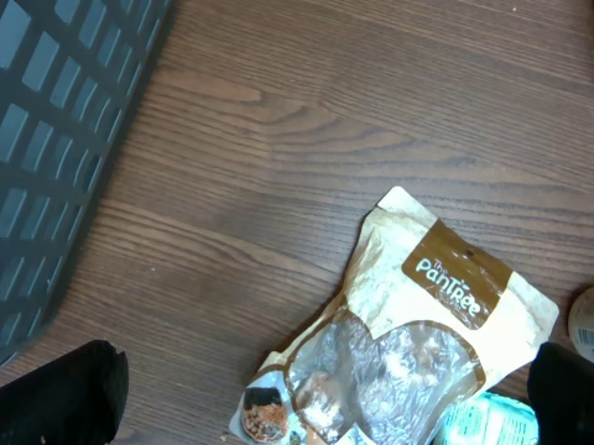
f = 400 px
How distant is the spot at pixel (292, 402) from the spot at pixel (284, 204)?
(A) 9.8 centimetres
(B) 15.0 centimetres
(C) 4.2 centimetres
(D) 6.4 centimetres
(B)
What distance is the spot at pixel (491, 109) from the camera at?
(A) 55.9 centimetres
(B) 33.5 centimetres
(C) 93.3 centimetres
(B)
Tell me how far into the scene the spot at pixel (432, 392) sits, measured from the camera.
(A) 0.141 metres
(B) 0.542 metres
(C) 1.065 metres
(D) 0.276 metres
(D)
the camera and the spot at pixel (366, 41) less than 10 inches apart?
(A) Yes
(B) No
(B)
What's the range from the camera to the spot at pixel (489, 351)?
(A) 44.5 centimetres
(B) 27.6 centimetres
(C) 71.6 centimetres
(B)
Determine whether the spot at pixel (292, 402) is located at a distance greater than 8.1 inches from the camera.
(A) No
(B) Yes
(B)
